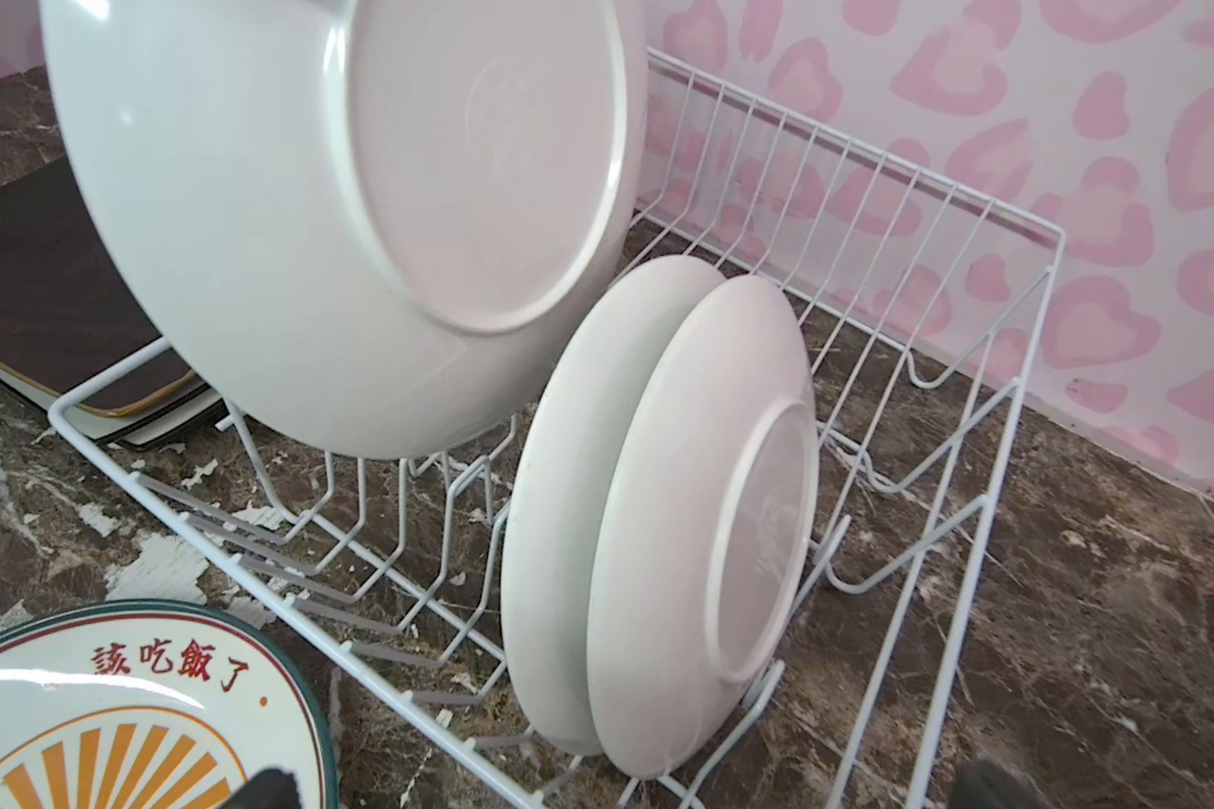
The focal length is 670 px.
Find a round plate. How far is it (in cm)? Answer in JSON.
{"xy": [335, 131], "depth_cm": 14.7}
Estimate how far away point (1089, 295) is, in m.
0.478
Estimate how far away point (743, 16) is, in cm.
49.2
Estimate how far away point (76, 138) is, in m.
0.127
